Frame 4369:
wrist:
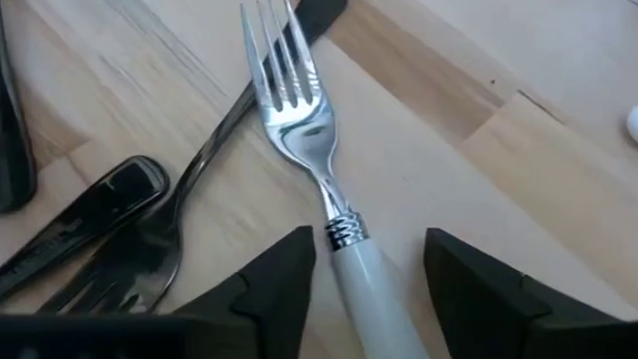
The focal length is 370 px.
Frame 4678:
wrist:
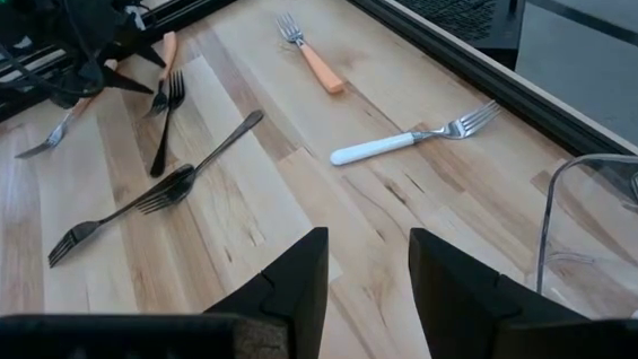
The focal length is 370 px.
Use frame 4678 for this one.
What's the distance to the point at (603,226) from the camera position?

It's 27.8 cm away.

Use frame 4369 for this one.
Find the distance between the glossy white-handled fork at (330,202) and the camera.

Its depth is about 10.0 cm.

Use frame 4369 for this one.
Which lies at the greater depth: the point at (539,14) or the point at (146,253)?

The more distant is the point at (539,14).

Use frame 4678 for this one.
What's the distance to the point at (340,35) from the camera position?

I'd say 50.7 cm.

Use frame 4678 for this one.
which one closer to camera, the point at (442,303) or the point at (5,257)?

The point at (442,303), I think.

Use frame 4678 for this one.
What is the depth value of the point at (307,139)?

Around 41.0 cm.

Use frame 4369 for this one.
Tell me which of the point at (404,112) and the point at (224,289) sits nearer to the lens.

Closer: the point at (224,289)

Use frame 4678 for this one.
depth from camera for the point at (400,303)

I'd estimate 28.4 cm.

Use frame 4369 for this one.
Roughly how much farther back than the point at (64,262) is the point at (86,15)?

The point at (86,15) sits 2.9 cm further back.

